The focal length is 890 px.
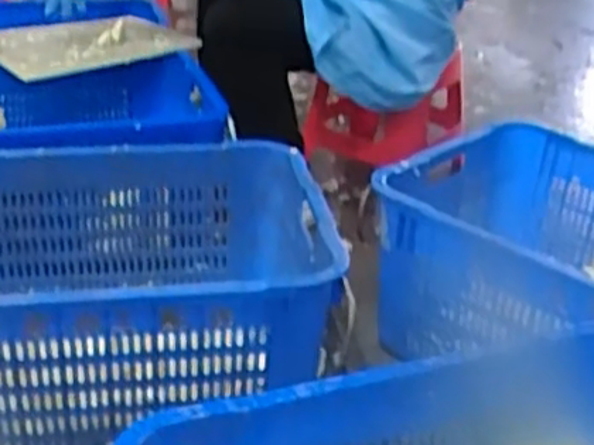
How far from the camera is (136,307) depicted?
1052 millimetres

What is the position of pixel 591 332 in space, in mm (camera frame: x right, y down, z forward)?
(337, 126, 1050)

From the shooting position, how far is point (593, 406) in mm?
1045

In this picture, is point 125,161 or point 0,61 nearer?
point 125,161

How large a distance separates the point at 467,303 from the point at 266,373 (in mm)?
384

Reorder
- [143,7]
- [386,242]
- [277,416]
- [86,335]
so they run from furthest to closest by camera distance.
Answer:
[143,7] > [386,242] > [86,335] > [277,416]

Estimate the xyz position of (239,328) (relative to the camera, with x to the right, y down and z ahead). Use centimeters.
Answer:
(-7.1, 13.0, 108.7)

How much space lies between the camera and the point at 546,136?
1.594 meters

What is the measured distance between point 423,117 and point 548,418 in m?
1.282

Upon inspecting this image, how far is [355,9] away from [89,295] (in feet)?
2.880

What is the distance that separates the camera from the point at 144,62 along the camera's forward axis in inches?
68.83

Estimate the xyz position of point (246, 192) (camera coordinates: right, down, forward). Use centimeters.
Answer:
(-8.3, -4.9, 145.6)

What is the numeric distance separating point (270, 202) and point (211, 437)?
649 millimetres

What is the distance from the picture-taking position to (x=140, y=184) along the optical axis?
144.5 cm

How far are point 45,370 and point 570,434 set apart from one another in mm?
624

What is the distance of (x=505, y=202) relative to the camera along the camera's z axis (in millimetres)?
1693

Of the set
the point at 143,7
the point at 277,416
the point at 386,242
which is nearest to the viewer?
the point at 277,416

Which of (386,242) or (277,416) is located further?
(386,242)

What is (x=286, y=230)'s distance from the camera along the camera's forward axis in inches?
57.88

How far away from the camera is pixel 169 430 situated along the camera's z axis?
33.19 inches

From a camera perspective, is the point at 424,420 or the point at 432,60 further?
the point at 432,60

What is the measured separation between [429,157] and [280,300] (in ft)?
1.604

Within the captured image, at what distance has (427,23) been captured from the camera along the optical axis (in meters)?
1.756
